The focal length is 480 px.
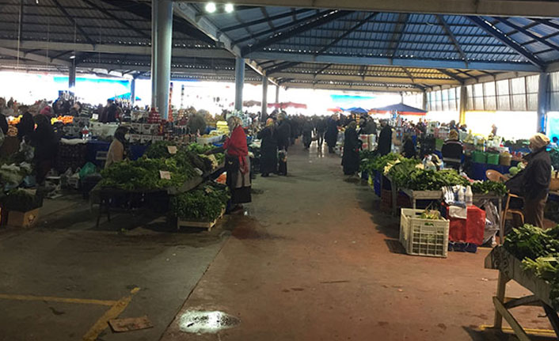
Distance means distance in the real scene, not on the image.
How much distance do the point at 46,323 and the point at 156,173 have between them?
3.44m

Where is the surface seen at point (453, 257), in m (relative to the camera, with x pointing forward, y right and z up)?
(6.64, 2.41, -1.21)

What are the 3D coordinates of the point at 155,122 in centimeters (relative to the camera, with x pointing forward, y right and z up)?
(972, -252, 98)

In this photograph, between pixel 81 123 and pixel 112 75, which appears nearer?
pixel 81 123

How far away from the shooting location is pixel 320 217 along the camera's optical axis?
28.8 feet

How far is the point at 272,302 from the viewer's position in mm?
4668

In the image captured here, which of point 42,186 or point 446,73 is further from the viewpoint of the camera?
point 446,73

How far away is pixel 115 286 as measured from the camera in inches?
192

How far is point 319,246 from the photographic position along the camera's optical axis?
22.5 feet

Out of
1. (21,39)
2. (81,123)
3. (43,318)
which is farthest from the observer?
(21,39)

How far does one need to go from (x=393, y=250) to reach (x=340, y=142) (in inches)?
681

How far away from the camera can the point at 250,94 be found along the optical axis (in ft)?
164

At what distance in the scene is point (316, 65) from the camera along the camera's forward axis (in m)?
31.4

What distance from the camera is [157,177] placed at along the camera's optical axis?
7145mm

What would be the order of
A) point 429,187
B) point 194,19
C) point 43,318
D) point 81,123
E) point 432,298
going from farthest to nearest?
point 194,19, point 81,123, point 429,187, point 432,298, point 43,318

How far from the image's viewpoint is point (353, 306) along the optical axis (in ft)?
15.3

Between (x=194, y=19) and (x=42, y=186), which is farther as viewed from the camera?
(x=194, y=19)

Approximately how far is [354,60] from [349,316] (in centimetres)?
2160

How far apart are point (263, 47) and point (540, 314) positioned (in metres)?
19.5

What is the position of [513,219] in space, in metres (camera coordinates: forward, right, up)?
(7.70, 3.77, -0.79)

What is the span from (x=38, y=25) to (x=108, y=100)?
669 centimetres

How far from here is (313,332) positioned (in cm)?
404

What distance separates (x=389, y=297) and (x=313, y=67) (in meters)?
28.2
